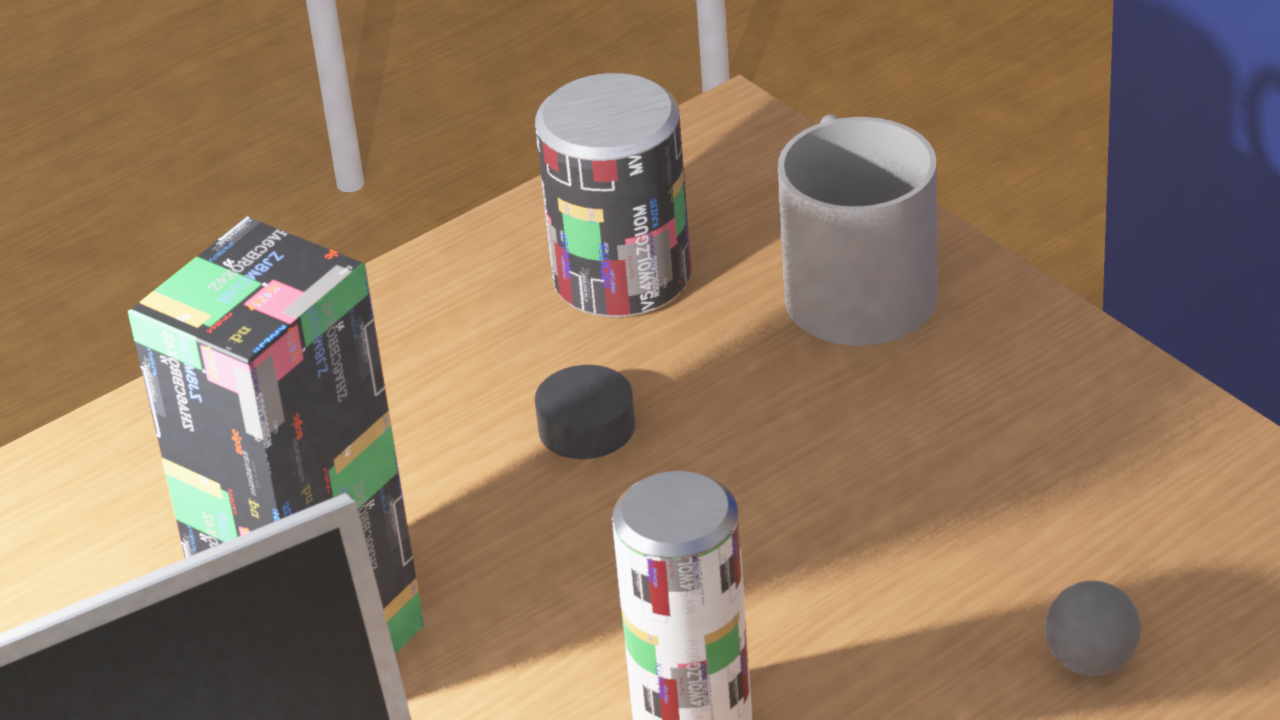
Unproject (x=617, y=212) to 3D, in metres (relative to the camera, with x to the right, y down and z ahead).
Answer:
(-0.011, -0.075, 1.537)

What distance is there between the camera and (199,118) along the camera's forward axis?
317.9 cm

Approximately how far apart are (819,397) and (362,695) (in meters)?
0.39

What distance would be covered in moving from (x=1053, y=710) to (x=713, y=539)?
0.646ft

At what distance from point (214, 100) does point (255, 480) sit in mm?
1968

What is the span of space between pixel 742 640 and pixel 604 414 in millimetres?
218

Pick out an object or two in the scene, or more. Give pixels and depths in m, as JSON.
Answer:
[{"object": "can", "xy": [614, 194], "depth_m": 1.530}, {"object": "ball", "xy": [1092, 628], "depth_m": 1.336}]

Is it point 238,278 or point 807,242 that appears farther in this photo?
point 807,242

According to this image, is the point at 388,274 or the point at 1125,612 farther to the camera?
the point at 388,274

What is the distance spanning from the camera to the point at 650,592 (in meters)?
1.27

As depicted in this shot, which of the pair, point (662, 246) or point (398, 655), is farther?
point (662, 246)

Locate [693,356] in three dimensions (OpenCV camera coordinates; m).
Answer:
(0.028, -0.002, 1.558)

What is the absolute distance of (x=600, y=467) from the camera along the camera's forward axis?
1496 mm

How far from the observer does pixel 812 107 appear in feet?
10.22

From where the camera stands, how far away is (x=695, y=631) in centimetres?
128.2

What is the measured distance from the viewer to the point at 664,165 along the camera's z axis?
5.034ft

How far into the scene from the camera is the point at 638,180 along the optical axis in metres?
1.53

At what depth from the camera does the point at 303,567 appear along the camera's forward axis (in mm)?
1181
